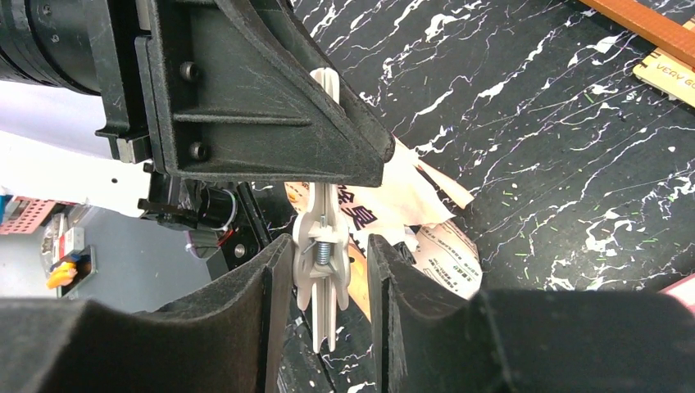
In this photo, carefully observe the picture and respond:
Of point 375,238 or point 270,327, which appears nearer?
point 270,327

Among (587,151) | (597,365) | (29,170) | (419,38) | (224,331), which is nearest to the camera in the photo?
(597,365)

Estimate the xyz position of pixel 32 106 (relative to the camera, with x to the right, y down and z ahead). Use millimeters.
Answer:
(-527, -156, 586)

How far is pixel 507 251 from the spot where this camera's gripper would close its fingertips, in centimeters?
26.7

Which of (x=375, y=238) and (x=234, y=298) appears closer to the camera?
(x=234, y=298)

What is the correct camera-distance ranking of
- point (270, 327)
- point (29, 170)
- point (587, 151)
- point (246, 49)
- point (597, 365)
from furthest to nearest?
point (29, 170)
point (587, 151)
point (246, 49)
point (270, 327)
point (597, 365)

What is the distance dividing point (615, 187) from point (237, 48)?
0.346 meters

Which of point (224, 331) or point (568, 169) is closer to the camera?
point (224, 331)

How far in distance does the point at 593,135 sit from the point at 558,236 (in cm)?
10.3

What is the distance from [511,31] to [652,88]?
152 mm

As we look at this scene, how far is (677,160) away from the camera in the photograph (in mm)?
303

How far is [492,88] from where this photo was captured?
399 mm

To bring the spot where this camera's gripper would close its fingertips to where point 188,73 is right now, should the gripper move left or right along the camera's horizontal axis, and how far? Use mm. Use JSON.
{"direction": "left", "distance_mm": 48}

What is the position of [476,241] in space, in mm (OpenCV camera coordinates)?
(135, 44, 371)

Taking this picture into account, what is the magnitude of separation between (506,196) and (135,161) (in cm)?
34.0

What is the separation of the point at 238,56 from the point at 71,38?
64mm

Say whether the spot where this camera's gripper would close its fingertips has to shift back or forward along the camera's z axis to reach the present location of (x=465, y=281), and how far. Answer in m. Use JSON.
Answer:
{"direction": "forward", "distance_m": 0.138}

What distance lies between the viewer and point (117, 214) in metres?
0.745

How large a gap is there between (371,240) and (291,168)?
43 millimetres

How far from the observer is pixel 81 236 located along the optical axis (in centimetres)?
79.3

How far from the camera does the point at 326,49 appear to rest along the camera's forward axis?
54.3 cm

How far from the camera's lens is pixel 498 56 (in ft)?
1.322

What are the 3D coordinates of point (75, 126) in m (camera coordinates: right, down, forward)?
(-0.499, -0.135, 0.644)

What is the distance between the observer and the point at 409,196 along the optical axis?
304 millimetres

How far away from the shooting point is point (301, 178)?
0.140 metres

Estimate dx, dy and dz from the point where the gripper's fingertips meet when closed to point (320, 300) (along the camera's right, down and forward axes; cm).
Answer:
(-0.6, 3.2, 2.5)

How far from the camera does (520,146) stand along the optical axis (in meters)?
0.370
